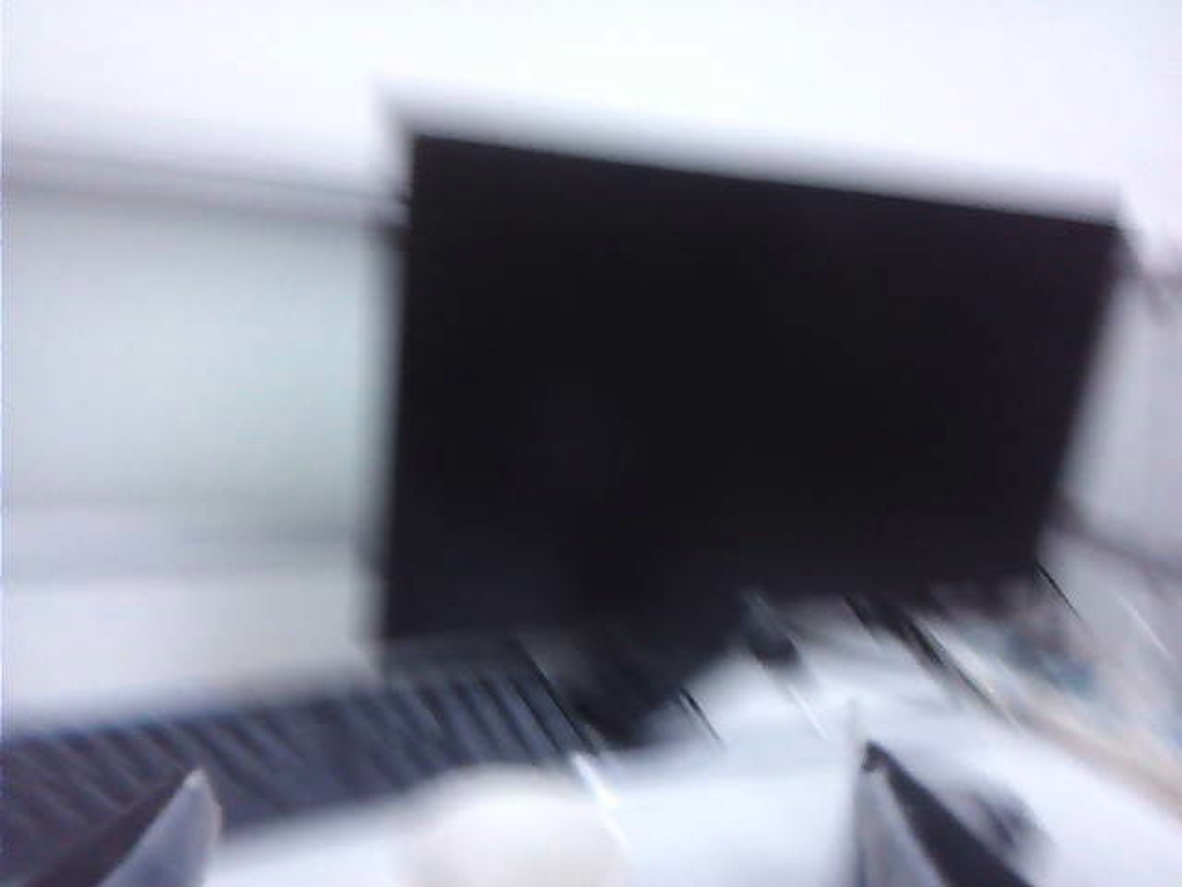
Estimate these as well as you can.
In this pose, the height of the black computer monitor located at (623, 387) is 360mm.
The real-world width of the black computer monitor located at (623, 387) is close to 273mm.
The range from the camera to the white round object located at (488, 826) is 333mm.
